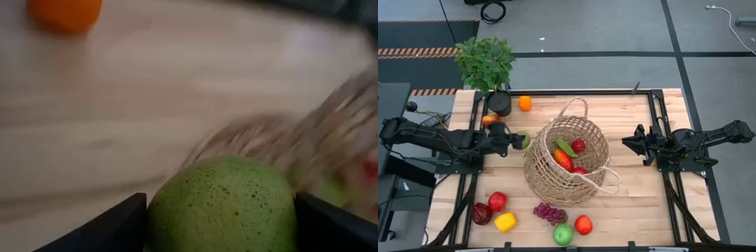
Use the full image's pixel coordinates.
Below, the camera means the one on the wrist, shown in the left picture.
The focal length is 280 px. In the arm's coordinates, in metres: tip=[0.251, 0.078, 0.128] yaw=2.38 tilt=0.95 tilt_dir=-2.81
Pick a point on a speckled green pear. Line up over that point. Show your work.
Speckled green pear: at (222, 234)
Spot straight below the gripper: (224, 207)
Offset right in the image ≈ -0.015 m
Offset up in the image ≈ -0.014 m
Image right, in the arm's axes = (cos(yaw), sin(yaw)) = (cos(2.38), sin(2.38)) = (-0.724, 0.690)
Image up, in the arm's axes = (-sin(yaw), cos(yaw)) = (-0.690, -0.724)
Move = offset right × image right + offset up × image up = -0.015 × (-0.724, 0.690) + (-0.014) × (-0.690, -0.724) = (0.021, 0.000) m
Goal = tip + move = (0.251, 0.078) + (0.021, 0.000) = (0.272, 0.078) m
Distance to move = √(0.021² + 0.000²) = 0.021 m
Lined up to begin with (within 0.02 m)? 0.021 ≥ 0.02, so no
